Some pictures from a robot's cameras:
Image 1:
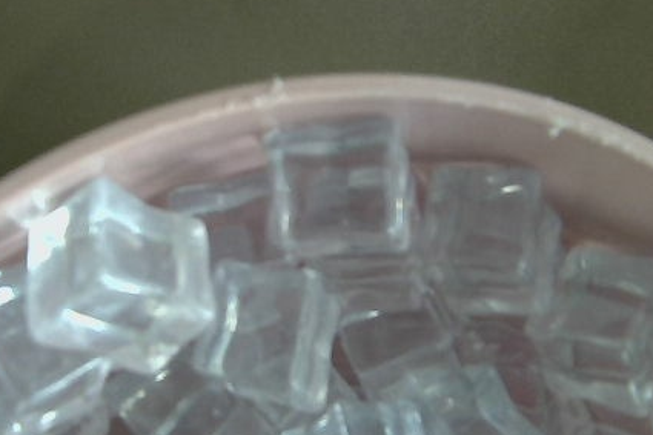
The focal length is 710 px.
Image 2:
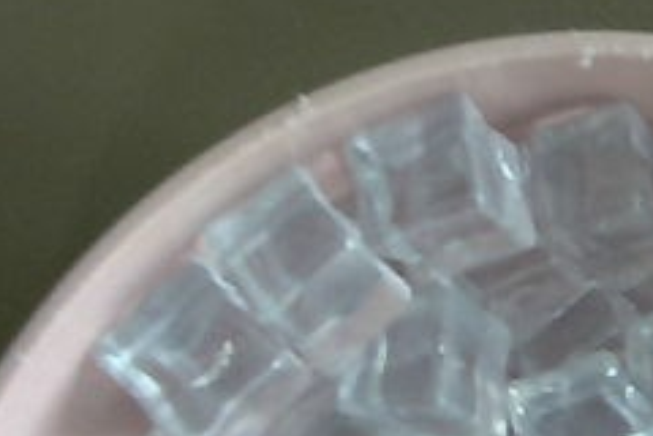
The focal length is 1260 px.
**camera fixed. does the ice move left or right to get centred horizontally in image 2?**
Left

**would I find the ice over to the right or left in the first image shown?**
Left

